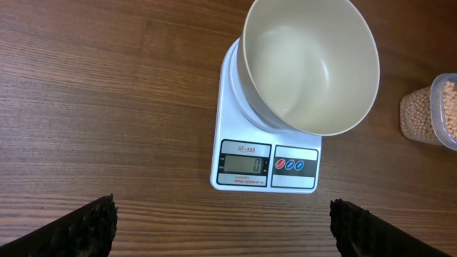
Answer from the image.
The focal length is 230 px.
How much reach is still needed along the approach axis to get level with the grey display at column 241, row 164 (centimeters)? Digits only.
16.8

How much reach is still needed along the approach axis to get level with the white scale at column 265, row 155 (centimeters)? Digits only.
18.1

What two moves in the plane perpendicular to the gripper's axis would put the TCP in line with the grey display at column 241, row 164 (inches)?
right by 0.6 and down by 3.7

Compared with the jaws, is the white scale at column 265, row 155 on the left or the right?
right

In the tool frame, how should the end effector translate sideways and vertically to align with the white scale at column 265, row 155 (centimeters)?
right by 4.7 and down by 8.9

